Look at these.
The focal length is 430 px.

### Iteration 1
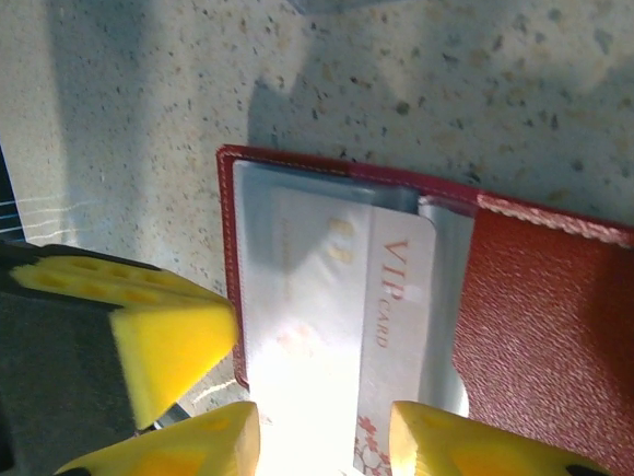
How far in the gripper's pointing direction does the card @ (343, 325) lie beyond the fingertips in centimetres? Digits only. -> 3.3

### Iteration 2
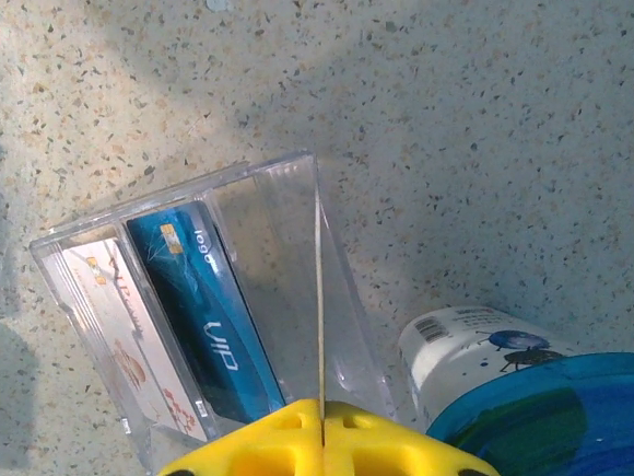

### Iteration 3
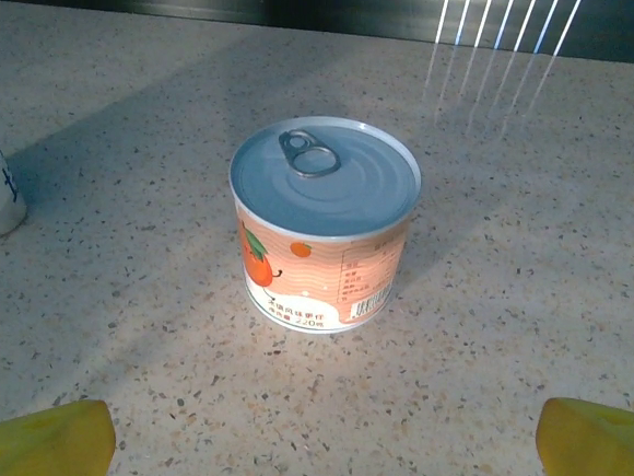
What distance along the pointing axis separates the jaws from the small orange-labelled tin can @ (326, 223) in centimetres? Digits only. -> 7.1
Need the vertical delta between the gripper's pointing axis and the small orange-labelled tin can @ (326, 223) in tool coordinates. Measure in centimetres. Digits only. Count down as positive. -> -1.9
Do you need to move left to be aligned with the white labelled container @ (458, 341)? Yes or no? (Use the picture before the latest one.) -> No.
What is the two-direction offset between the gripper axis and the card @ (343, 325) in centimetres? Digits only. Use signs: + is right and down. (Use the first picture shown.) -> [0.6, -0.3]
